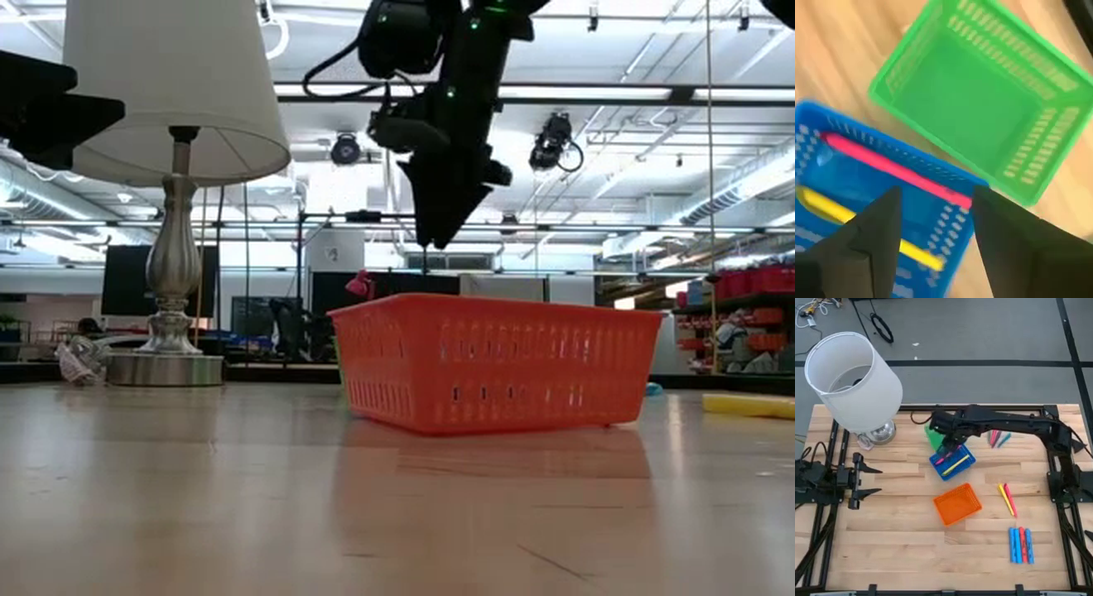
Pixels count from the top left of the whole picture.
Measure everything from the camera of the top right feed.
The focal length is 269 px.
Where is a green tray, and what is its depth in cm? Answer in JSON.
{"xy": [987, 94], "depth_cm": 25.6}
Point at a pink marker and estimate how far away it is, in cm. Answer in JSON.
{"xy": [891, 168], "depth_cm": 21.5}
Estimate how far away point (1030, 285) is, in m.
0.064
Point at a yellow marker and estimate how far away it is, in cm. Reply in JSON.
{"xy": [831, 208], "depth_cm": 22.1}
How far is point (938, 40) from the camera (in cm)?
24.9
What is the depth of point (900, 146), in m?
0.190
